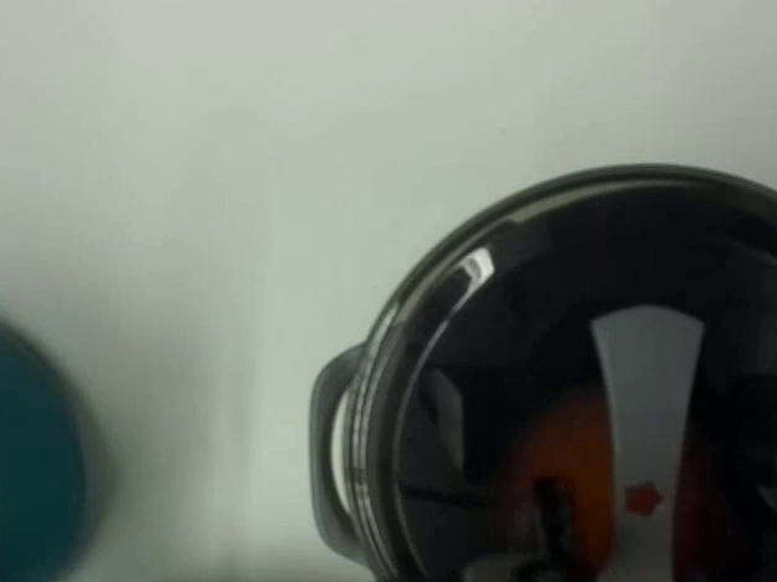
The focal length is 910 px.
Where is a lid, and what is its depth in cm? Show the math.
Position in the image: (651, 351)
Opposite edges: (621, 169), (665, 560)
Span in pixels = sqrt((665 - 621)^2 + (560 - 169)^2) = 393 px
Actual span: about 6.9 cm
Distance = focal length * actual span / span in pixels = 910 * 6.9 / 393 = 16.0 cm
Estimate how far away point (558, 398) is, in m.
0.163
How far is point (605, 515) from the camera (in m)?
0.164
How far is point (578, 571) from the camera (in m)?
0.130
